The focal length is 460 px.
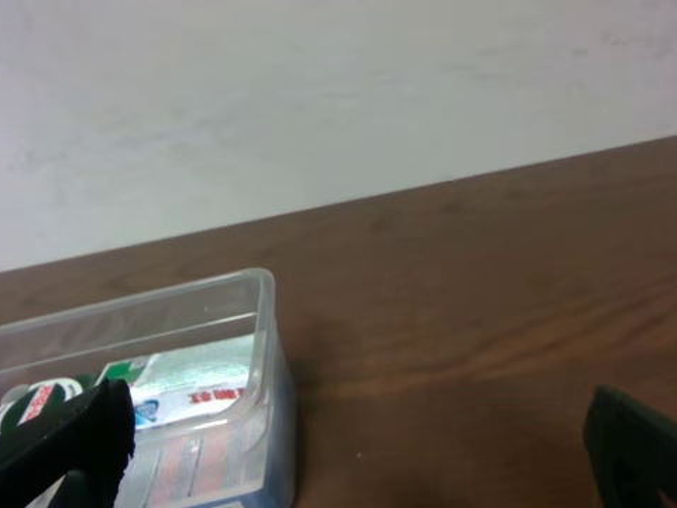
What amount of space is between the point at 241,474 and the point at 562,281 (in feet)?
0.951

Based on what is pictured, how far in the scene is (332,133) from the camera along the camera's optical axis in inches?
22.42

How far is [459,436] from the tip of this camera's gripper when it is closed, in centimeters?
21.0

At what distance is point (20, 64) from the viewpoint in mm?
537

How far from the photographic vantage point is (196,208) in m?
0.628

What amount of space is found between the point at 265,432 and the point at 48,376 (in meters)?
0.186

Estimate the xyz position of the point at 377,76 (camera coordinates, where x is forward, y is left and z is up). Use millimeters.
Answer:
(533, -46, 208)

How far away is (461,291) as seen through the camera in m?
0.398

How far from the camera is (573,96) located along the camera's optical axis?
0.541 meters

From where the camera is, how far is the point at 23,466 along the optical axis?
67 millimetres

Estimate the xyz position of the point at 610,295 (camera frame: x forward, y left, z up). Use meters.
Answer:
(0.350, -0.214, -0.033)

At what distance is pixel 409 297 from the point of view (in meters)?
0.407

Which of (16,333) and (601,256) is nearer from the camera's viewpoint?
(16,333)

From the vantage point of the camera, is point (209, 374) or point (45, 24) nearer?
point (209, 374)

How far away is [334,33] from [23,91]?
0.375 m

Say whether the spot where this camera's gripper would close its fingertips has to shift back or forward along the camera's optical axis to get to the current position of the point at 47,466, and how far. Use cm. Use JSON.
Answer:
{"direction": "back", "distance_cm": 2.2}

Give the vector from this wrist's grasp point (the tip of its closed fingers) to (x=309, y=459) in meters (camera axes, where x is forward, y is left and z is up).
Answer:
(0.195, 0.022, -0.095)

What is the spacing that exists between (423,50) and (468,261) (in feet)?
0.843

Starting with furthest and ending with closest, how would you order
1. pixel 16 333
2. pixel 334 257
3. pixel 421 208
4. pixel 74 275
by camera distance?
pixel 74 275 > pixel 421 208 > pixel 334 257 > pixel 16 333

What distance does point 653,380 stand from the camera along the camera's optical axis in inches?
10.92

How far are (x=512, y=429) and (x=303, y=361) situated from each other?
0.164 meters

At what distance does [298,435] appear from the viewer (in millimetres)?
307

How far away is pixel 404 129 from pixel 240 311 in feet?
1.126

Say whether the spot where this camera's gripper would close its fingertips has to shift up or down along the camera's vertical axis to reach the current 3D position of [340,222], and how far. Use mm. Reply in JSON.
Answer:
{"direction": "up", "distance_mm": 74}

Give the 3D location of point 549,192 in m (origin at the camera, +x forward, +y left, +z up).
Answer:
(0.513, -0.242, 0.070)

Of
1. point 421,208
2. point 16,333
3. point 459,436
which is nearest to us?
point 459,436

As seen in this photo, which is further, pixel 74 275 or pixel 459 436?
pixel 74 275
